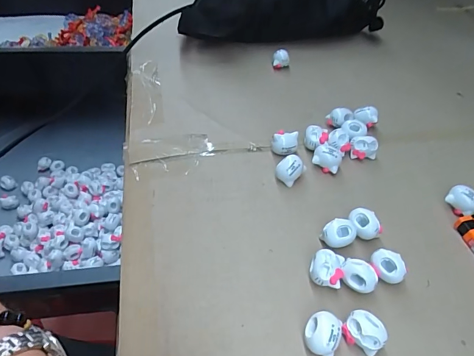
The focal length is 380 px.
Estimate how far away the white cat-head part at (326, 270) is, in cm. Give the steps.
Endpoints: (329, 249), (322, 286)
True size ≈ 2.8 cm
Apparent size = √((329 − 322)² + (286 − 249)²) = 38 px
Distance = focal length × true size / apparent size = 380 × 2.8 / 38 = 28.0 cm
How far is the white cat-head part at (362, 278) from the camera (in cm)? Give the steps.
Endpoints: (342, 279), (378, 279)
True size ≈ 2.6 cm
Apparent size = 378 − 342 = 36 px
Distance = focal length × true size / apparent size = 380 × 2.6 / 36 = 27.4 cm
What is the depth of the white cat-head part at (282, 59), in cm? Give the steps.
Endpoints: (280, 48), (280, 69)
True size ≈ 2.6 cm
Apparent size = 69 − 48 = 21 px
Distance = focal length × true size / apparent size = 380 × 2.6 / 21 = 47.0 cm
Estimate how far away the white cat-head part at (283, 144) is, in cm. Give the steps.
Endpoints: (271, 143), (298, 143)
True size ≈ 2.6 cm
Apparent size = 298 − 271 = 27 px
Distance = focal length × true size / apparent size = 380 × 2.6 / 27 = 36.6 cm
